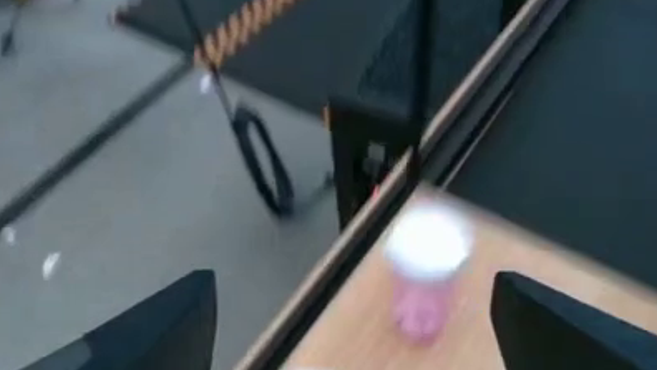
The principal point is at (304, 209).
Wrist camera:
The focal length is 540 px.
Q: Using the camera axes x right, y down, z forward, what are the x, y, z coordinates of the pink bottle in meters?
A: (0.037, 0.020, 0.169)
